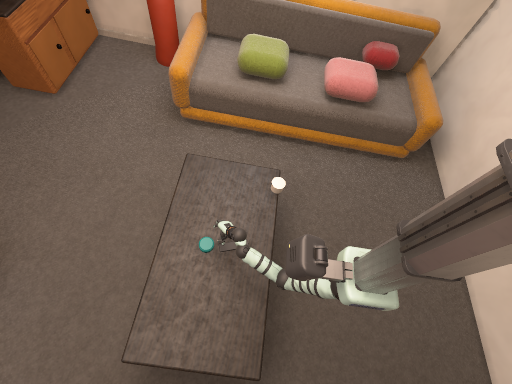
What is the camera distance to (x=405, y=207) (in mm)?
2588

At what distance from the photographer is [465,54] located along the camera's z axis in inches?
108.85

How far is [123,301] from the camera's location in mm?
1895

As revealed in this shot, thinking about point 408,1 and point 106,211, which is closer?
point 106,211

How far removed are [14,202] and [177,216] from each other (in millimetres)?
1454

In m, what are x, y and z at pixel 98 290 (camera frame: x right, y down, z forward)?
(-1.104, 0.691, 1.908)

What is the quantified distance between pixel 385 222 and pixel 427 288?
0.613 m

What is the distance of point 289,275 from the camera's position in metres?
0.773

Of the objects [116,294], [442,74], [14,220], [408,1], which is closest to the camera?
[116,294]

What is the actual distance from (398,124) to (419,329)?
1721 mm

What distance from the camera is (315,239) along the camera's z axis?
0.772m

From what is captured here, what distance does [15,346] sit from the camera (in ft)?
5.568

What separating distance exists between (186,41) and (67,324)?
2380mm

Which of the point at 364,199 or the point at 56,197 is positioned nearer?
the point at 56,197

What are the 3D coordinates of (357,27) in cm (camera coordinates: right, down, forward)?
(92.1, -149.2, 246.9)

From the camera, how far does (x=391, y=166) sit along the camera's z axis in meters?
2.814

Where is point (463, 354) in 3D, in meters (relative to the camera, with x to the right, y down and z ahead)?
(1.538, 1.205, 2.017)

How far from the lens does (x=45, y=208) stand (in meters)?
2.138

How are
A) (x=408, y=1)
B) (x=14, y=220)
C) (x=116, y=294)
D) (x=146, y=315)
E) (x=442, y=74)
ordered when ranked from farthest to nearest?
(x=442, y=74), (x=408, y=1), (x=14, y=220), (x=116, y=294), (x=146, y=315)

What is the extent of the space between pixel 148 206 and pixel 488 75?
3.201 metres

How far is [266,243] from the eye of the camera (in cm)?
171.0

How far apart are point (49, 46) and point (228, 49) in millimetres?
1622

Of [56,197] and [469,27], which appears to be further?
[469,27]
